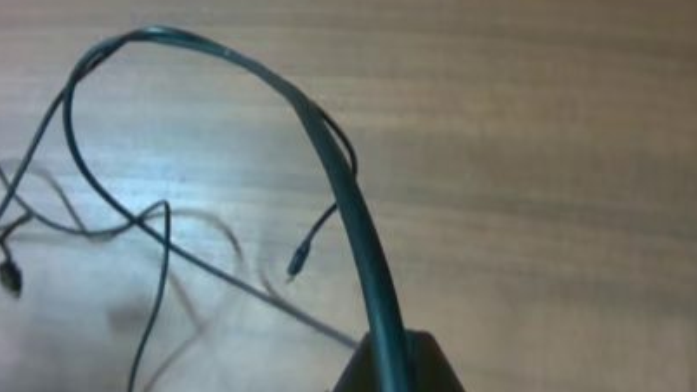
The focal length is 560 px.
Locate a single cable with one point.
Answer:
(368, 257)

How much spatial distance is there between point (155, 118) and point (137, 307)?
146mm

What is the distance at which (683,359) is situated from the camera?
31.2 cm

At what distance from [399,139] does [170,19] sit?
0.234 m

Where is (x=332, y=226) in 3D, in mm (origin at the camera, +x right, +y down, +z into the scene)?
(-10, 20, 393)

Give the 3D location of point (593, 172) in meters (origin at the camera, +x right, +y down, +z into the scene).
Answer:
(0.161, -0.015, 0.354)

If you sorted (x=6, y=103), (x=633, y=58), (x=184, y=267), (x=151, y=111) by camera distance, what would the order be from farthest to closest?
(x=6, y=103) > (x=151, y=111) > (x=184, y=267) > (x=633, y=58)

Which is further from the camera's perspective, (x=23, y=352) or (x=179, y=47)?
(x=179, y=47)

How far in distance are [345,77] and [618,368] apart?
26.8 centimetres

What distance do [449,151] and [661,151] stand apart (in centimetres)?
13.8

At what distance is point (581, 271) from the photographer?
13.40 inches

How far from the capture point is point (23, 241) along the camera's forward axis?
0.459 m

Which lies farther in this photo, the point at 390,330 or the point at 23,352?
the point at 23,352

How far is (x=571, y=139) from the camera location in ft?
1.192

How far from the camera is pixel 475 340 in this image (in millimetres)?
347

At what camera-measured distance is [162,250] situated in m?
0.424

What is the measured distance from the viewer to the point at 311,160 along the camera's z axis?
1.350ft

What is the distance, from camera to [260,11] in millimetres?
462
